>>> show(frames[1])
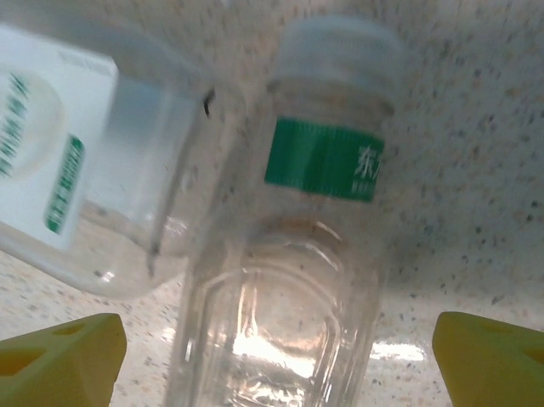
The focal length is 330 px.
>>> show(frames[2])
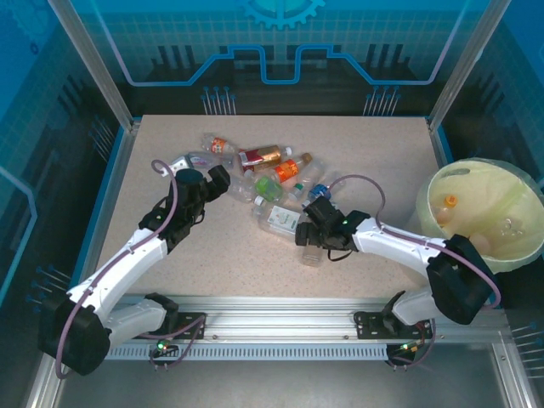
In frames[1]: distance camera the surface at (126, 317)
Looks like 16.2 centimeters.

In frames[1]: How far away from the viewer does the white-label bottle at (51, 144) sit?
Approximately 10.4 centimeters.

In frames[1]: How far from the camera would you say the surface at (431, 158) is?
Roughly 12.8 centimeters from the viewpoint.

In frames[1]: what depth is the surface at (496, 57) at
Roughly 12.0 centimeters from the viewpoint.

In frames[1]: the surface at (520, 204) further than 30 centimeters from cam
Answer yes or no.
No

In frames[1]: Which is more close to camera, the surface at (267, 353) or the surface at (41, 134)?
Looks like the surface at (41, 134).

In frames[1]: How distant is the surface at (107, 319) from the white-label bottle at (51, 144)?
It's about 5.9 centimeters.

